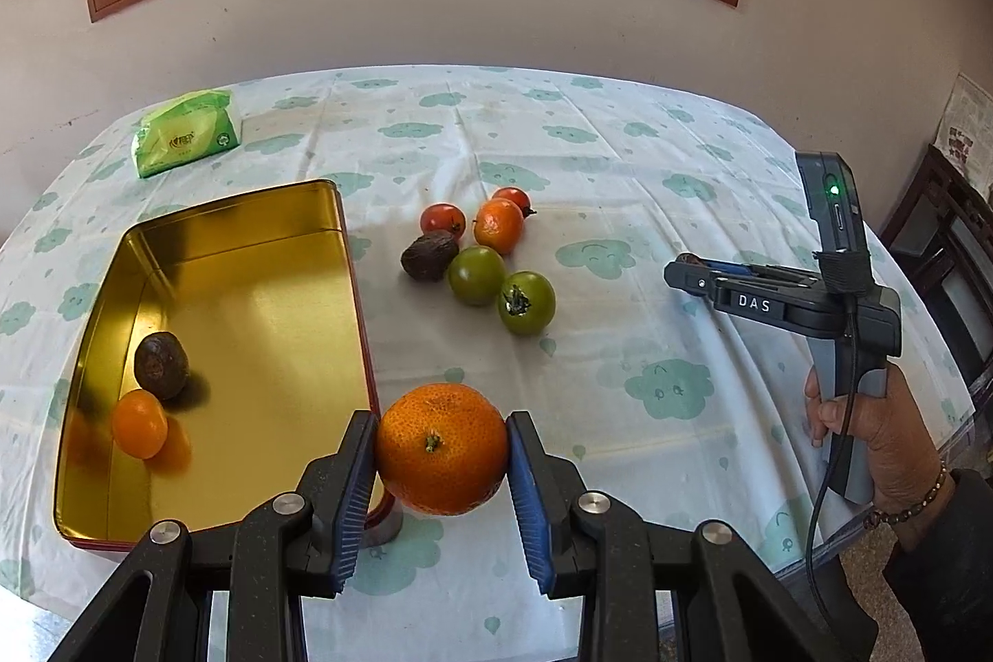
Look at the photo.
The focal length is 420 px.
With the gripper opened to 6 cm, will the dark wrinkled fruit located at (431, 252) fit between the fingers? Reply YES or NO. YES.
Please tell me the depth of the gold tin tray as seen from the camera. 28.7 cm.
